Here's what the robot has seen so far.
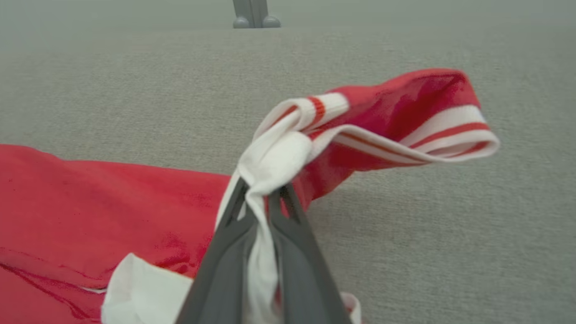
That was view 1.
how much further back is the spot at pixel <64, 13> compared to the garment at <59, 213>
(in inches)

Approximately 20.3 inches

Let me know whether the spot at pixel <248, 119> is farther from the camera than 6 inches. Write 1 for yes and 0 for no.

1

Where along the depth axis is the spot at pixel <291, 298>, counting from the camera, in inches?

Approximately 2.5 inches

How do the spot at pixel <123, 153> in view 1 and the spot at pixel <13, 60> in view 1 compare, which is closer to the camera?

The spot at pixel <123, 153> in view 1

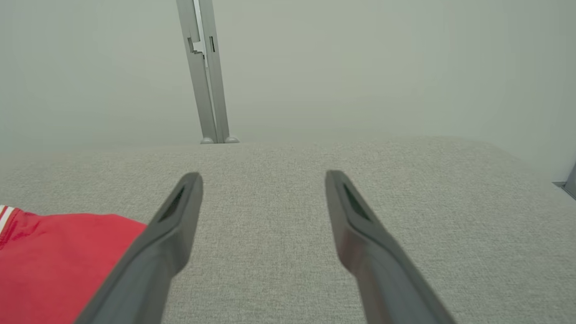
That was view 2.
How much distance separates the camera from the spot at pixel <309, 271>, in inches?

Approximately 11.1 inches

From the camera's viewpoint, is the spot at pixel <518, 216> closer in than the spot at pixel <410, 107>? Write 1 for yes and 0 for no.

1

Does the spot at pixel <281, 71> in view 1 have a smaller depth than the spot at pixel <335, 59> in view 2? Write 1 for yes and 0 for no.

1

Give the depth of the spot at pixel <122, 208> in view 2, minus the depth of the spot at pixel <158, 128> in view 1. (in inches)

3.4 inches

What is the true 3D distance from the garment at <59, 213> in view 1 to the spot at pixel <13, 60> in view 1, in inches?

Approximately 13.8 inches

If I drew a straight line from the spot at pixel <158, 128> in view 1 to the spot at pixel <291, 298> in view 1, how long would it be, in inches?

Approximately 9.7 inches

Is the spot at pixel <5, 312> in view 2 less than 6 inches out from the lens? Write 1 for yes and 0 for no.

0

